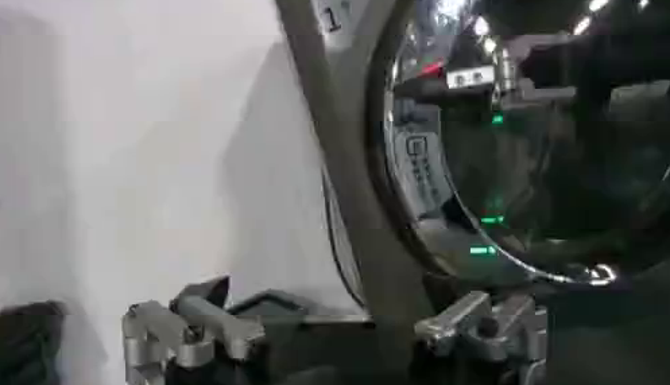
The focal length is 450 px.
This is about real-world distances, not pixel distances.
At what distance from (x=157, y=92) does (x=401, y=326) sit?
1.099 meters

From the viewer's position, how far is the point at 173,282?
1.364 m

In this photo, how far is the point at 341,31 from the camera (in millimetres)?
612

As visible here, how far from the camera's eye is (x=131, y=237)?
1363 mm

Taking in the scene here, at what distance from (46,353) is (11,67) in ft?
2.945

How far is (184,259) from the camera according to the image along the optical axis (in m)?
1.362

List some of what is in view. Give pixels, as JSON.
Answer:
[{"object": "door", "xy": [577, 129]}]

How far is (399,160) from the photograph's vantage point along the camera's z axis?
581 mm

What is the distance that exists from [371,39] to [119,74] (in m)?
1.051

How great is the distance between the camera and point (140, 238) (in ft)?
4.471

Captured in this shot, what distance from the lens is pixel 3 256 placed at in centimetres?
136.0

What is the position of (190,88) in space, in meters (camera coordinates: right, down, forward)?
(-0.449, -0.325, 1.352)

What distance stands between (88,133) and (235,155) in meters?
0.478

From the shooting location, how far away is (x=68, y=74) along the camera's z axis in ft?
4.435

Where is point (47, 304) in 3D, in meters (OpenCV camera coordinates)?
(-0.896, 0.352, 1.339)
